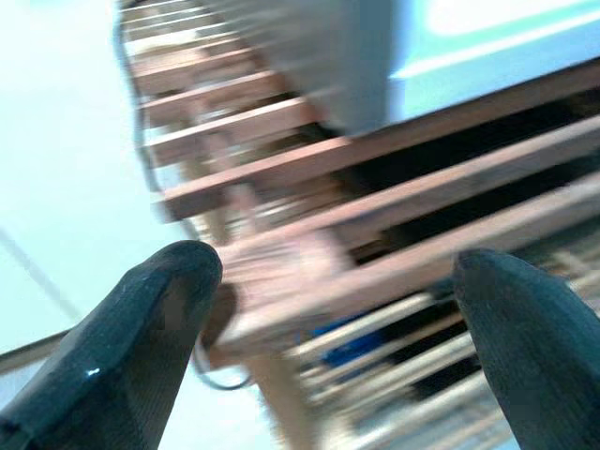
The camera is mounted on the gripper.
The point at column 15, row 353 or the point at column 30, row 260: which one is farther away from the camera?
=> The point at column 15, row 353
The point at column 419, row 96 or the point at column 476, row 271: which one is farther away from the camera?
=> The point at column 419, row 96
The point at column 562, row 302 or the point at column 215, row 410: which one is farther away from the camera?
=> The point at column 215, row 410
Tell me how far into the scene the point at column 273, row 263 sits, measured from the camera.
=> 4.5 in
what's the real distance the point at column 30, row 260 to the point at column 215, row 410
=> 15.6 in
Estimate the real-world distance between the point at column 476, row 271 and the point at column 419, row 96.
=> 3.6 in
